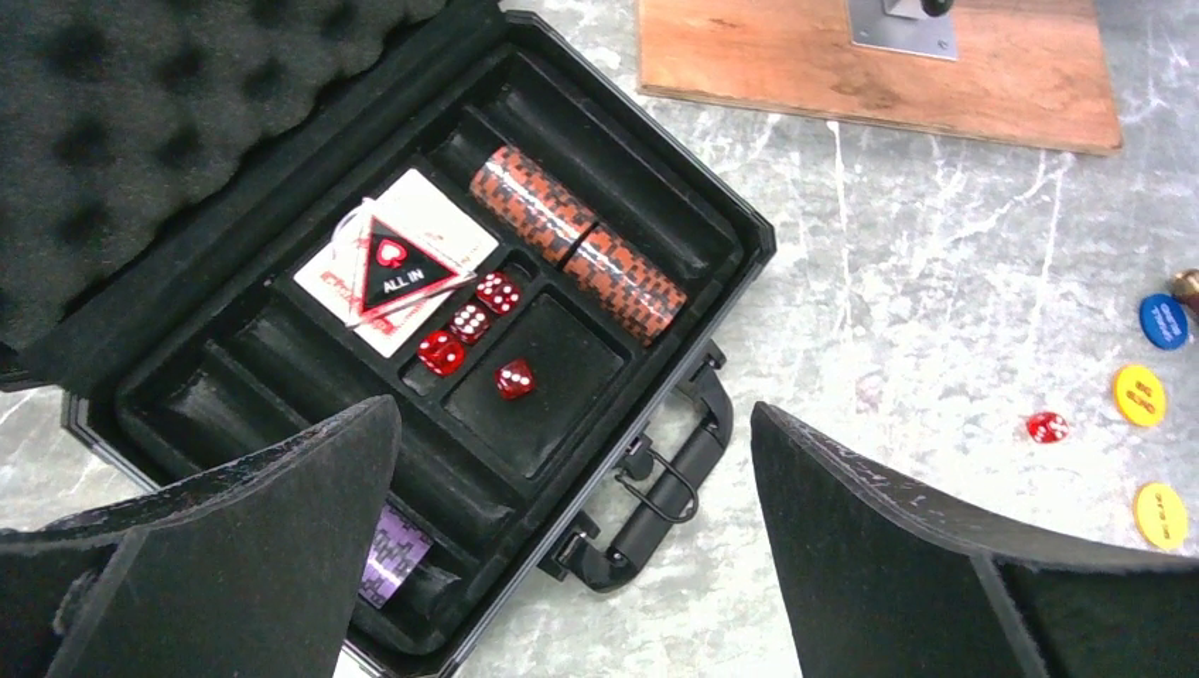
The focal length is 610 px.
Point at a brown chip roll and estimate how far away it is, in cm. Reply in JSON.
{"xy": [610, 269], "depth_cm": 34.5}
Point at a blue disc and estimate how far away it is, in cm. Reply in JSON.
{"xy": [1162, 318], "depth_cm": 50.5}
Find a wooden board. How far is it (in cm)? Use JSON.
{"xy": [738, 52], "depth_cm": 44.0}
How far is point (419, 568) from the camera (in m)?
0.32
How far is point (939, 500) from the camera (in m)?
0.09
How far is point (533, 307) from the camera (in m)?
0.37
